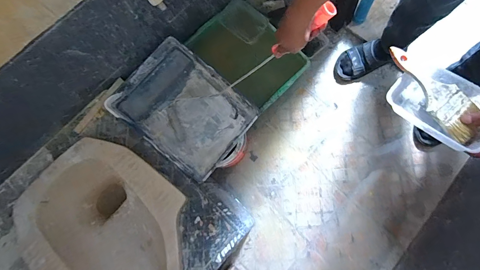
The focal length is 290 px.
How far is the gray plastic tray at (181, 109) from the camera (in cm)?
85.2
